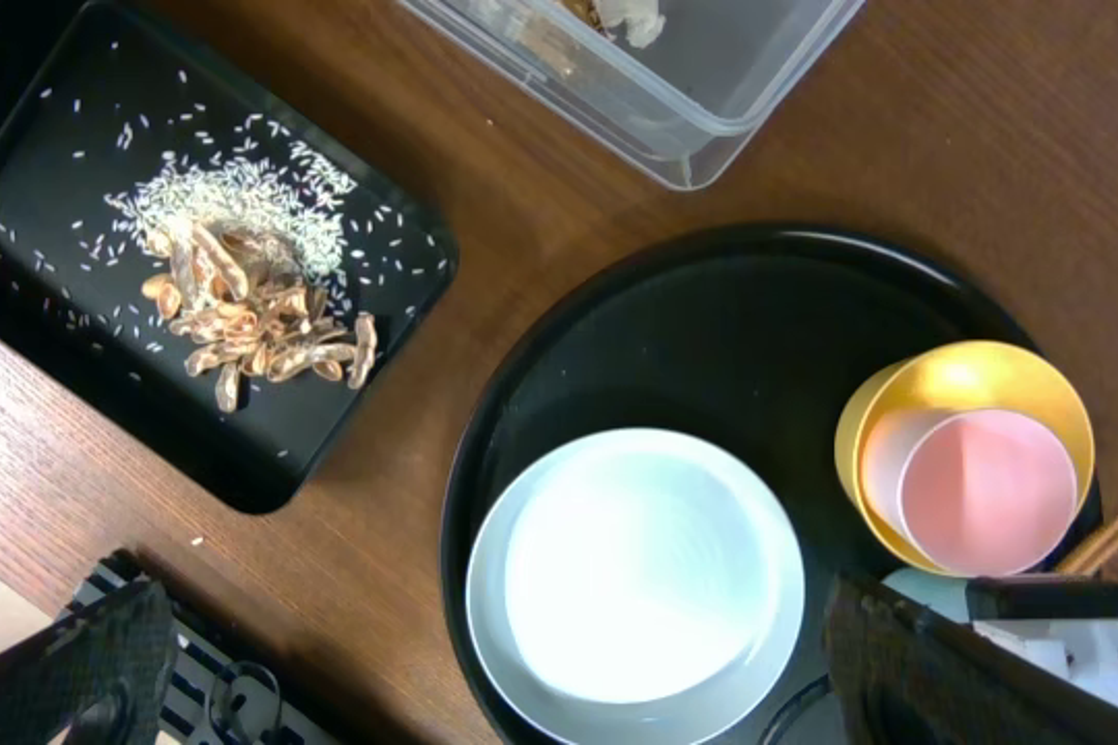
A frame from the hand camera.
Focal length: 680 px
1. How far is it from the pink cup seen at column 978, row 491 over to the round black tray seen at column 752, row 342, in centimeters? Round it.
13 centimetres
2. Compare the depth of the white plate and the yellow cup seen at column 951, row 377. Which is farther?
the white plate
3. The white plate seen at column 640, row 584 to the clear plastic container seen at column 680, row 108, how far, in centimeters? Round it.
26 centimetres
